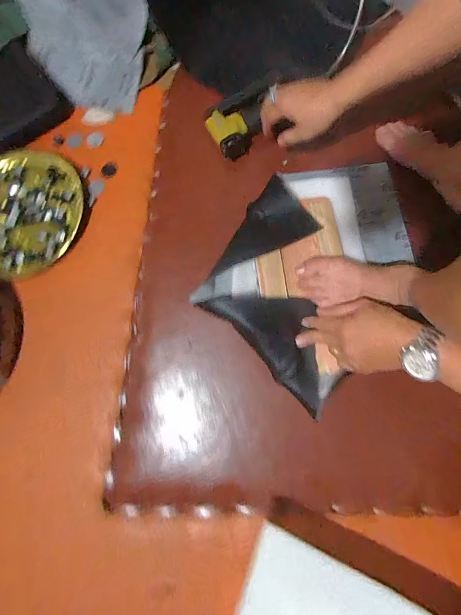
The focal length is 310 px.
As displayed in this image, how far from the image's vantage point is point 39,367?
0.56 metres

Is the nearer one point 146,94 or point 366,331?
point 366,331

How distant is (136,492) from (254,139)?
63.5 cm

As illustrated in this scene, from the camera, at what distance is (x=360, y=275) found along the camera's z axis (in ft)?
1.52

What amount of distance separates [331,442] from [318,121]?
505 millimetres

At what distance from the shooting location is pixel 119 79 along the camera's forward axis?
0.59 meters

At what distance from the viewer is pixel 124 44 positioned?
0.56 meters

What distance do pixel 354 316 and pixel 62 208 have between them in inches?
21.76

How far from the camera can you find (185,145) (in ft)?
1.95

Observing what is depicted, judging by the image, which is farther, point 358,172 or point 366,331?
point 358,172

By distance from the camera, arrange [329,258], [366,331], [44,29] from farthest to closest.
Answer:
1. [44,29]
2. [329,258]
3. [366,331]

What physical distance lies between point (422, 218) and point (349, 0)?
534 millimetres

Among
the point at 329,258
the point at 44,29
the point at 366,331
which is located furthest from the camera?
the point at 44,29

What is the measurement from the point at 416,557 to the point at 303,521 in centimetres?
15.3

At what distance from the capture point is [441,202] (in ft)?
1.60

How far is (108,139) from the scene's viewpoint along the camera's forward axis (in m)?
0.61

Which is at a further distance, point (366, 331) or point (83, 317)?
point (83, 317)

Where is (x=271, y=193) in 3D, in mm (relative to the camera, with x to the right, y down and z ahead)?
(75, -212, 523)

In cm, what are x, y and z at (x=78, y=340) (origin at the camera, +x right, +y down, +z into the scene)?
(-25.6, 4.0, 56.5)

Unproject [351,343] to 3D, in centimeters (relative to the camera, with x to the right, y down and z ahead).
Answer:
(15.9, 3.6, 42.0)

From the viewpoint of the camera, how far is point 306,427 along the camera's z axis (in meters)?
0.56

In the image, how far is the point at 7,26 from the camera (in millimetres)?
557

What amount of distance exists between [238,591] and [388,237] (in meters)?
0.56
